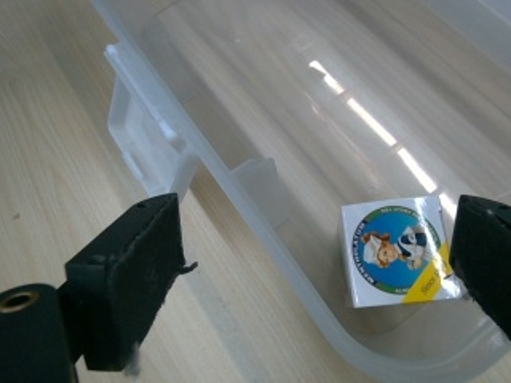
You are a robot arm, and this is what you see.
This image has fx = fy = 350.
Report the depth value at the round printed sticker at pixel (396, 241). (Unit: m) 0.149 meters from the camera.
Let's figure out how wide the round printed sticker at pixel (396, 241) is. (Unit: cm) Close to 3.2 centimeters.
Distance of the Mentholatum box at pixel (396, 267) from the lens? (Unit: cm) 14.6 centimeters or so.
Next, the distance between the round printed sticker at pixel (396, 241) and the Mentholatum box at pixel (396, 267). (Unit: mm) I'd say 11 millimeters.
